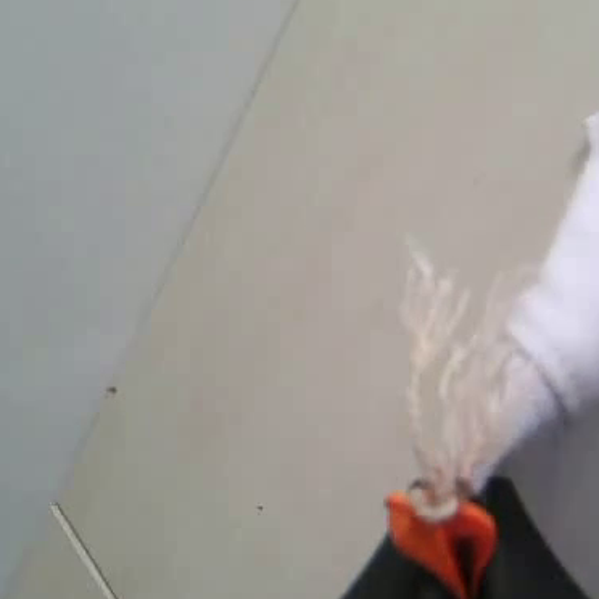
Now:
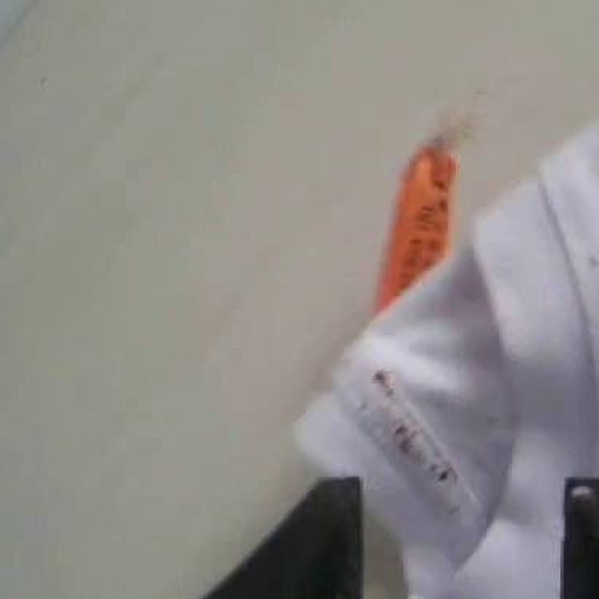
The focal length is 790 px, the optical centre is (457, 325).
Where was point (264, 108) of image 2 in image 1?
[376, 208]
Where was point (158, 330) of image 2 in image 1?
[356, 328]
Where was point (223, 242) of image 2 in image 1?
[375, 278]
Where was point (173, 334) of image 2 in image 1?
[364, 327]
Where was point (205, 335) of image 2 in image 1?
[380, 323]
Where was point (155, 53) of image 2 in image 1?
[307, 192]
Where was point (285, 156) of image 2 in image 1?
[394, 229]
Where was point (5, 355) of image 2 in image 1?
[277, 363]
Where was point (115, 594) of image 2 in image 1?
[375, 448]
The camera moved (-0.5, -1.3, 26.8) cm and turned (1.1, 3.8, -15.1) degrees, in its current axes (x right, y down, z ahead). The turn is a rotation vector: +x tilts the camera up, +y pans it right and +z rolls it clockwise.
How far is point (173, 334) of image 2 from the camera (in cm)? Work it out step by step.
Same point in image 1: (364, 327)
Lens distortion: small
With the camera's turn undone = (364, 327) rotated by (-1.1, -3.8, 15.1) degrees = (312, 311)
Disparity in x = 312 - 173 = 139 px
Pixels from centre = 312 - 457 = -145 px
Depth = (focal length * move right - pixels from centre * move ahead) / disparity = (790 * (-0.5) - (-145) * 26.8) / 139 = (-395 - (-3886)) / 139 = 3491 / 139 = 25.1 cm
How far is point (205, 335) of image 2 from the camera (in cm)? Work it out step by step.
Same point in image 1: (380, 323)
Lens distortion: small
With the camera's turn undone = (380, 323) rotated by (-1.1, -3.8, 15.1) degrees = (329, 311)
Disparity in x = 329 - 205 = 124 px
Pixels from centre = 329 - 457 = -128 px
Depth = (focal length * move right - pixels from centre * move ahead) / disparity = (790 * (-0.5) - (-128) * 26.8) / 124 = (-395 - (-3430.4)) / 124 = 3035.4 / 124 = 24.5 cm
